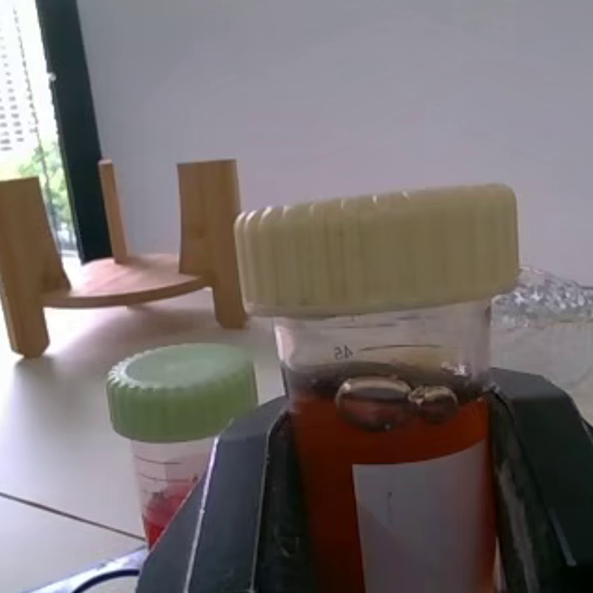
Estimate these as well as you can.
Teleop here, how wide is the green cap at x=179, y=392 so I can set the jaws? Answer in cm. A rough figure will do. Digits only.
3

